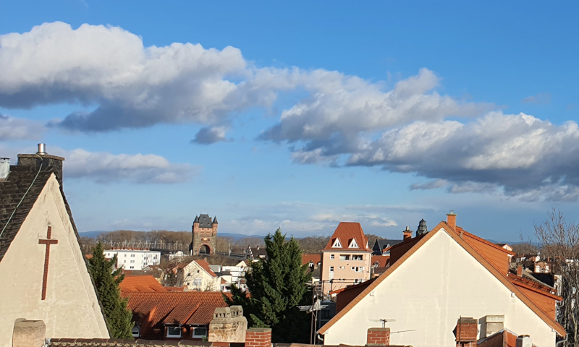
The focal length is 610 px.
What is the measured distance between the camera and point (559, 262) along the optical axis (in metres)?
39.3

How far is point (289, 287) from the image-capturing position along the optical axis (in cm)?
3219

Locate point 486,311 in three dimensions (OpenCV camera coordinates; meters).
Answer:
(6.54, 4.57, 20.09)

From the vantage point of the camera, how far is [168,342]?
12703 mm

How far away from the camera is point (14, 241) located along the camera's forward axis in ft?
44.9

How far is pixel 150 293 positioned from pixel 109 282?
15.0 metres

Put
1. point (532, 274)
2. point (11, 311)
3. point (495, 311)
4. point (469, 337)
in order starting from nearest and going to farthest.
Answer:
point (11, 311), point (469, 337), point (495, 311), point (532, 274)

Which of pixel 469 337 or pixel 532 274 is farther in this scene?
pixel 532 274

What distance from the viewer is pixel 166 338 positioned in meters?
38.6

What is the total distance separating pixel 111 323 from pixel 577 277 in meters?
24.7

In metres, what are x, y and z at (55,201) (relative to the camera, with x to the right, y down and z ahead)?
(-5.75, 0.68, 14.88)

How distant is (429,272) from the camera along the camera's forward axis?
20672 mm

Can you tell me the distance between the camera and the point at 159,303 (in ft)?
135

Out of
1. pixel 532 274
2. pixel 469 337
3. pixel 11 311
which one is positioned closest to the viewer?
pixel 11 311

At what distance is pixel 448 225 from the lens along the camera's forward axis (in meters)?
20.8

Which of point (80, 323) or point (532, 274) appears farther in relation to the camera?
point (532, 274)

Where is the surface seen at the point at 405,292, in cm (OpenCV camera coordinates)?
(397, 407, 2073)

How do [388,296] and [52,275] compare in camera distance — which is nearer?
[52,275]

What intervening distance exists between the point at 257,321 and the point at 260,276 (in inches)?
114

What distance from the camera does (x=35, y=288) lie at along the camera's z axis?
14047 mm

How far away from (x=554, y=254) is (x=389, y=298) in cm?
2477

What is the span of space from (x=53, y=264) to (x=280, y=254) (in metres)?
19.2

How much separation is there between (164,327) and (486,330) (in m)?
24.2
